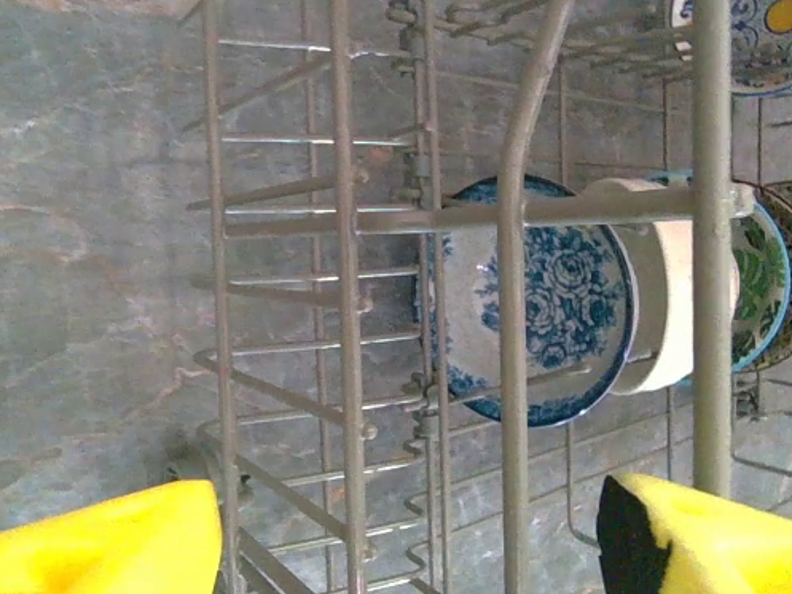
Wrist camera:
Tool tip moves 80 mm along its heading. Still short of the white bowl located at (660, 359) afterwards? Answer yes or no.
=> Yes.
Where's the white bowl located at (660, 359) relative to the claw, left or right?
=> Right, no doubt.
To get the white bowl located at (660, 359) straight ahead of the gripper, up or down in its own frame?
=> You'd move down.
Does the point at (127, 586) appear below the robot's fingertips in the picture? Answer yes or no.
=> Yes.
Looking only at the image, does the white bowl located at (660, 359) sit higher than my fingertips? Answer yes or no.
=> Yes.
